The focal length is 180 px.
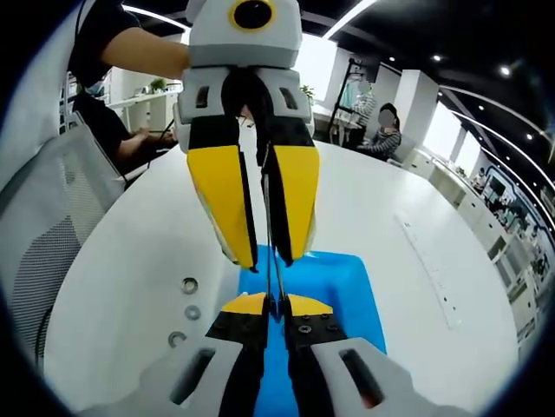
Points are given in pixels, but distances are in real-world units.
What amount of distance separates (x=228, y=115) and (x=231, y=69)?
52mm

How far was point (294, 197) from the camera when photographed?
0.069 m

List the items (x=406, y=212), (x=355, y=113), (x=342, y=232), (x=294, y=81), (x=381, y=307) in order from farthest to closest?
(x=355, y=113), (x=406, y=212), (x=342, y=232), (x=381, y=307), (x=294, y=81)

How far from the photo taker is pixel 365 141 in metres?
1.986

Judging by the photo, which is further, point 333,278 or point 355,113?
point 355,113

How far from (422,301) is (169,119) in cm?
368.5

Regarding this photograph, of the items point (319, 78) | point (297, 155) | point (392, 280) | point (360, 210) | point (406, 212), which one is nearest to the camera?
point (297, 155)

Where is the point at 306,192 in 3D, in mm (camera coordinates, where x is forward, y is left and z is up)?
(71, -11, 8)

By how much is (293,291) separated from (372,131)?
2716mm

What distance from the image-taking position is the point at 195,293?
0.530 ft

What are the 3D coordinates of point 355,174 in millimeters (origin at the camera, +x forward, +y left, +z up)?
(506, -232, 114)

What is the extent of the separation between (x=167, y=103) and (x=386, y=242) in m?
3.472

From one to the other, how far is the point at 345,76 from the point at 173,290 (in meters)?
2.048

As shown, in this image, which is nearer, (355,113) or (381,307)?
(381,307)

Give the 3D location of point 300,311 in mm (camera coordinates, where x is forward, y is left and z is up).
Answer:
(85, -11, -51)

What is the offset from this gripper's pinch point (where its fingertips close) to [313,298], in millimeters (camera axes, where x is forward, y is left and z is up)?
(57, -34, -32)

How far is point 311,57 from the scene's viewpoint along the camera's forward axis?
2985mm

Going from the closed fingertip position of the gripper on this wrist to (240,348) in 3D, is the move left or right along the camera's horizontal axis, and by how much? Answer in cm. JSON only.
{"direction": "left", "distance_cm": 1.8}

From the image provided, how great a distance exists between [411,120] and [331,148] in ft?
12.402

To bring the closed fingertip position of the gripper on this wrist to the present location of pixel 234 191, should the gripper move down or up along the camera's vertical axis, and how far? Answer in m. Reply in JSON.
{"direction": "up", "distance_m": 0.069}

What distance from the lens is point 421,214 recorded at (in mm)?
417

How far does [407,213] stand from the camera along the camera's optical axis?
0.396 metres

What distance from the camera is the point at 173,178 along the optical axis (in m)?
0.306

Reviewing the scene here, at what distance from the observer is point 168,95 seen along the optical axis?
2.243 meters

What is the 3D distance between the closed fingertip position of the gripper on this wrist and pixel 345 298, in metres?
0.090

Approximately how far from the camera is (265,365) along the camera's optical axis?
11.9 cm

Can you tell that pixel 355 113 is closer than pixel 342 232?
No
